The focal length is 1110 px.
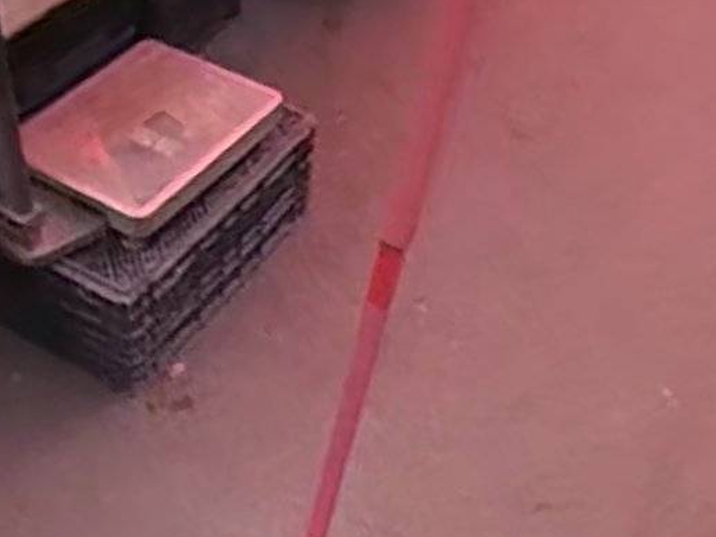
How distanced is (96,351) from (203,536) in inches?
15.02

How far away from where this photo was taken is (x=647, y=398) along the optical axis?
76.92 inches

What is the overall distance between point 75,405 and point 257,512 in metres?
0.403

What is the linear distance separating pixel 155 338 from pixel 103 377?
0.157 metres

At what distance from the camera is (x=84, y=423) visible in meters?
1.868

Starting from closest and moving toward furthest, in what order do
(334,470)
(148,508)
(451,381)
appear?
(334,470) → (148,508) → (451,381)

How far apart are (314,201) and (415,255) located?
36.6 centimetres

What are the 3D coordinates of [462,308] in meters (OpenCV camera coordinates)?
(0.189, 0.072, 2.048)

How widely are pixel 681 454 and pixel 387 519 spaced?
1.510 feet

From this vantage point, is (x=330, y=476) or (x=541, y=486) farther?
(x=541, y=486)

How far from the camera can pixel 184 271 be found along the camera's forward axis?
1809mm

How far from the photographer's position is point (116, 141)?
1814 millimetres

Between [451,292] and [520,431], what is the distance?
1.052 ft

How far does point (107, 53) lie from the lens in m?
2.228

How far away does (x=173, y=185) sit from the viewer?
1790mm

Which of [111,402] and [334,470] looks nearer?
[334,470]

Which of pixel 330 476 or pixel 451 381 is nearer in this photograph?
pixel 330 476

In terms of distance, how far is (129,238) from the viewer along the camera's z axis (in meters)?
1.806

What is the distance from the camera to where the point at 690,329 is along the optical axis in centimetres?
227.9

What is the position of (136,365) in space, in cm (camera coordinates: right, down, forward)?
(-37.9, 16.6, 189.1)

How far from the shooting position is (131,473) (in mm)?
1789

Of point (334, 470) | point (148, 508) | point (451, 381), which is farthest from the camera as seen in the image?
point (451, 381)

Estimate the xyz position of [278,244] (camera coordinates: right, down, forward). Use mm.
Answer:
(-153, -47, 2145)
